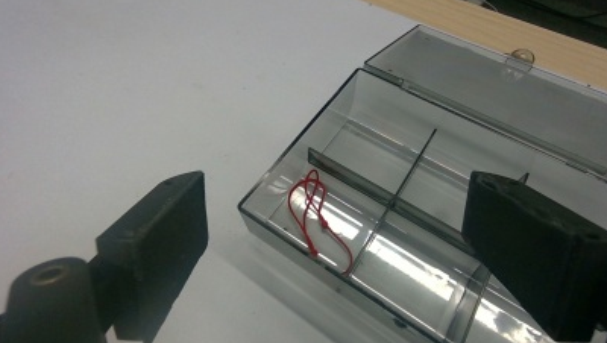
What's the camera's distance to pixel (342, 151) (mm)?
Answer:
233 mm or so.
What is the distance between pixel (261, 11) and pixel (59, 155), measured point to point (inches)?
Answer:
Around 8.5 in.
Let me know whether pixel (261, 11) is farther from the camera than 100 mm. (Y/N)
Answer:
Y
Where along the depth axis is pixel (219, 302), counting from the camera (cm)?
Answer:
Roughly 18.3 cm.
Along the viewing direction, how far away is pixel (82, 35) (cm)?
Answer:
Looks like 30.5 cm.
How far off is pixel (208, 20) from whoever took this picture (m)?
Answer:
That's 0.316 m.
